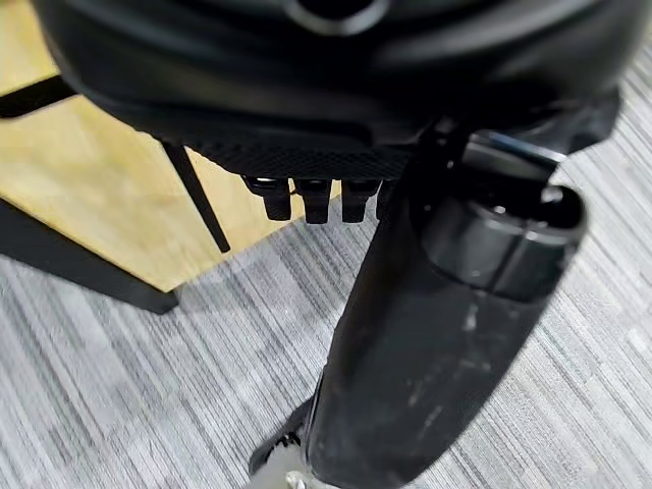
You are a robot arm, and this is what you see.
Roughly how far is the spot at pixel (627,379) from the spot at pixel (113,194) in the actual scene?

977 mm

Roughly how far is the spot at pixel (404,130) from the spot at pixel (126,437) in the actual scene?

711 mm

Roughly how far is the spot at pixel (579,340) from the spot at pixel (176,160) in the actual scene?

836 mm

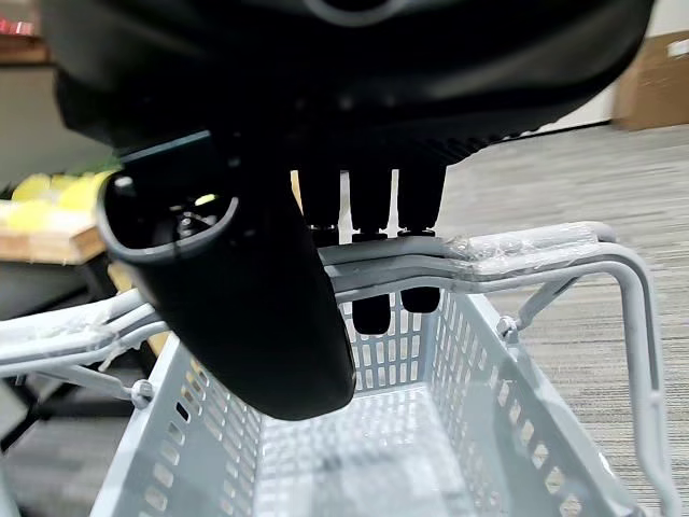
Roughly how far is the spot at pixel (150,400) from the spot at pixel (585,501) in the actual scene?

257 mm

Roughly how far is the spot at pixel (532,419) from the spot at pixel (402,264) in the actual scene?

167 mm

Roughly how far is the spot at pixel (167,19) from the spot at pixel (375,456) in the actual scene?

420 mm

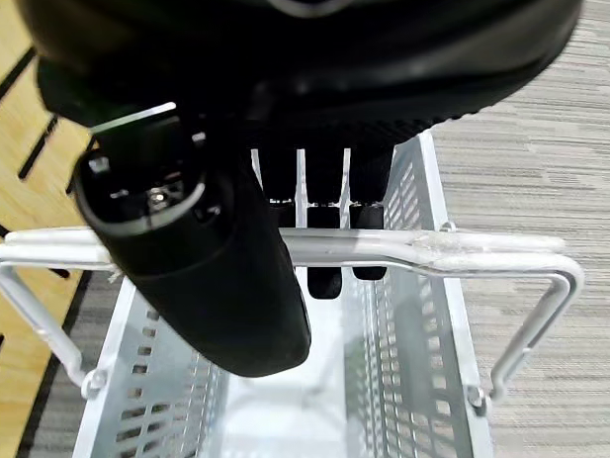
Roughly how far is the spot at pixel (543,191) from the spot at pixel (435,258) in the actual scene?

968 mm

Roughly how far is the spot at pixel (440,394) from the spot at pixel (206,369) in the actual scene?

259 mm

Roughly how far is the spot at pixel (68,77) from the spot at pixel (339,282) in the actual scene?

117 mm

